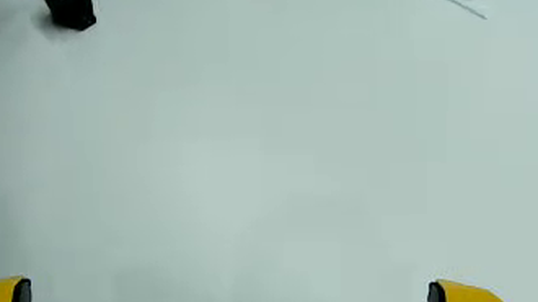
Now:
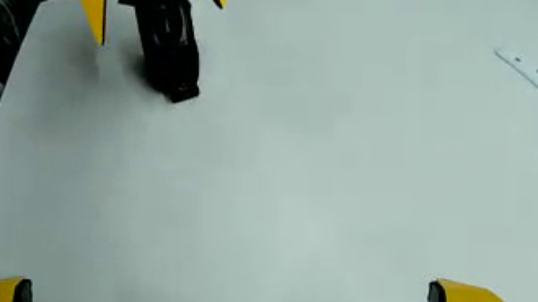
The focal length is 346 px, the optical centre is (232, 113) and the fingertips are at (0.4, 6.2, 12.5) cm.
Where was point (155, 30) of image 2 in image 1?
out of view
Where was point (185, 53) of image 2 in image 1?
out of view
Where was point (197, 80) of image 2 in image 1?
[93, 12]
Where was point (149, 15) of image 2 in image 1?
out of view
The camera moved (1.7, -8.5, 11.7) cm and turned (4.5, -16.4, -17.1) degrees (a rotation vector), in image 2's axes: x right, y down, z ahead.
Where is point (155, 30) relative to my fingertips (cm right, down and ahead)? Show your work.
Same point in image 1: out of view, so can't triangulate
Estimated depth ≈ 28.2 cm
Right of the camera ≈ -6.5 cm
Down from the camera ≈ -7.1 cm
From the fingertips = (right, down, depth) - fingertips = (-6.5, -7.1, 28.2) - (0.4, 6.2, 12.5) = (-6.9, -13.3, 15.7) cm
Would the fingertips close on that exact spot? no
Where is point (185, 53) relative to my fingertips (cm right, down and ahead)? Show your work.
Same point in image 1: out of view, so can't triangulate
Estimated depth ≈ 28.6 cm
Right of the camera ≈ -4.0 cm
Down from the camera ≈ -5.1 cm
From the fingertips = (right, down, depth) - fingertips = (-4.0, -5.1, 28.6) - (0.4, 6.2, 12.5) = (-4.4, -11.3, 16.1) cm
Would the fingertips close on that exact spot? no
